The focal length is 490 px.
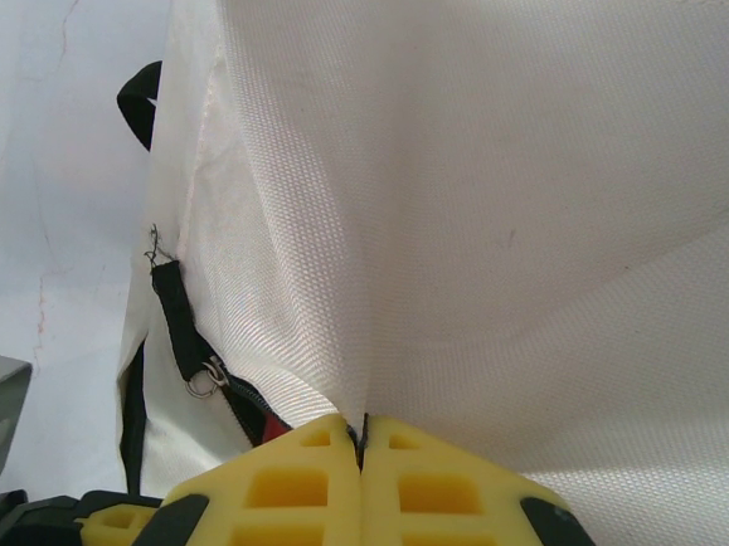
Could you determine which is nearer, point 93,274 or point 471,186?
point 471,186

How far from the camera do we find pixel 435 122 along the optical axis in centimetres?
17.6

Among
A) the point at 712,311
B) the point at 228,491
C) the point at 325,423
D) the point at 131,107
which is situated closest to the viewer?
the point at 228,491

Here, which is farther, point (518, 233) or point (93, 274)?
point (93, 274)

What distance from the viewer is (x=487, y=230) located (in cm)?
16.7

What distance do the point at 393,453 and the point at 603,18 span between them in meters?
0.167

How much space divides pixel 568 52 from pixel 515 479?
0.156m

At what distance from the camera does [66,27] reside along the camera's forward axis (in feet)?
1.085

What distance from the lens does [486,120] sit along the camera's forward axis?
17.6 centimetres

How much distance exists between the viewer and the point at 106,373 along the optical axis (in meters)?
0.350

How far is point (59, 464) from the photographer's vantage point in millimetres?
385

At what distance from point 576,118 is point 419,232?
0.067 meters

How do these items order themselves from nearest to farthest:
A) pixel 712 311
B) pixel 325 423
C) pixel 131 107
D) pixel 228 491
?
1. pixel 228 491
2. pixel 325 423
3. pixel 712 311
4. pixel 131 107

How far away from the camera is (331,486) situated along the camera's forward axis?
0.068m

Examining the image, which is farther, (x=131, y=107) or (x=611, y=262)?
(x=131, y=107)

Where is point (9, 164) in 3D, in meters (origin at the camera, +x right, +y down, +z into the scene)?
(-0.277, -0.085, 0.374)

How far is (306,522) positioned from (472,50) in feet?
0.565

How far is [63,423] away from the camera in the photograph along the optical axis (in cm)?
37.7

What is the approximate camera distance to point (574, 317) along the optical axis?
156mm

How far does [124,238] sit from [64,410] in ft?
0.503

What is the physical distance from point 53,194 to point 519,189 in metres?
0.341

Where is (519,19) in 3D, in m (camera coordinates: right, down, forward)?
(0.056, -0.092, 0.177)

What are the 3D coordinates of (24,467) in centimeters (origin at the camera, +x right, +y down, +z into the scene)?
(-28.5, 16.3, 40.7)
